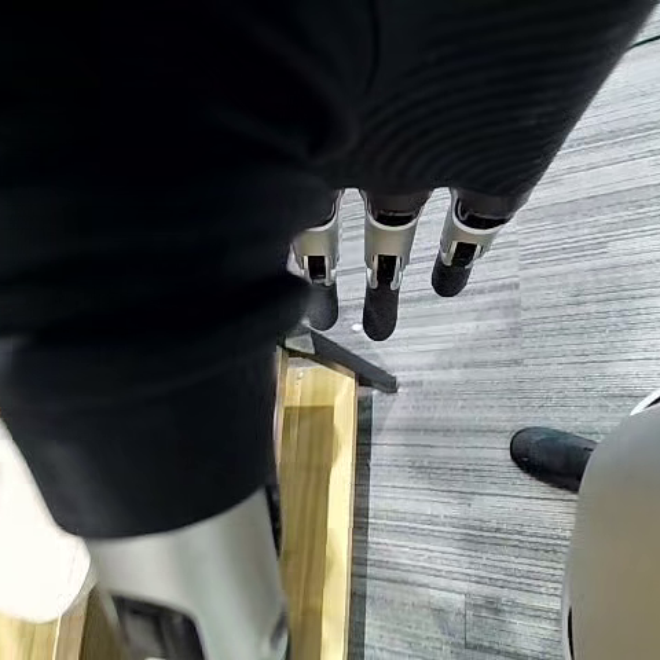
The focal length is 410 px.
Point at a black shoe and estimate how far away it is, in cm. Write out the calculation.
Pixel: (549, 454)
Endpoints: (541, 480), (558, 430)
Apparent size = sqrt((558 - 541)^2 + (480 - 430)^2) = 53 px
Real size ≈ 6.5 cm
Depth = focal length * real size / apparent size = 410 * 6.5 / 53 = 50.3 cm
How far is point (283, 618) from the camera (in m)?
0.070
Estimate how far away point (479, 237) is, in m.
0.135
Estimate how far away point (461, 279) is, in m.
0.173
